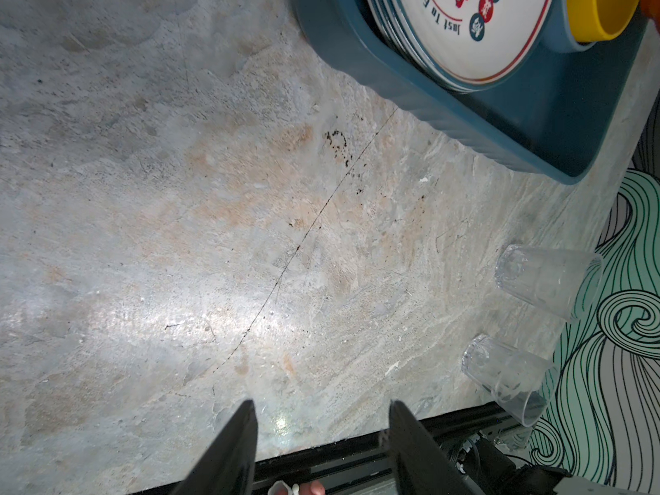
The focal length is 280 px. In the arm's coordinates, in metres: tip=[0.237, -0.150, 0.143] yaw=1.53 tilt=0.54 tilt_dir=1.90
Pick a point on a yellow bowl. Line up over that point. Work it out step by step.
Yellow bowl: at (598, 19)
Spot straight below the gripper: (230, 280)
Offset right in the image ≈ 0.306 m
Offset up in the image ≈ 0.188 m
Image right, in the arm's axes = (cos(yaw), sin(yaw)) = (cos(1.53), sin(1.53)) = (0.041, 0.999)
Image up, in the arm's axes = (-sin(yaw), cos(yaw)) = (-0.999, 0.041)
Move = offset right · image right + offset up · image up = 0.306 · (0.041, 0.999) + 0.188 · (-0.999, 0.041) = (-0.175, 0.313) m
Target = tip + move = (0.237, -0.150) + (-0.175, 0.313) = (0.062, 0.163) m
Distance to move = √((-0.175)² + 0.313²) = 0.359 m
Lined up before the move (within 0.02 m)? 0.359 ≥ 0.02, so no
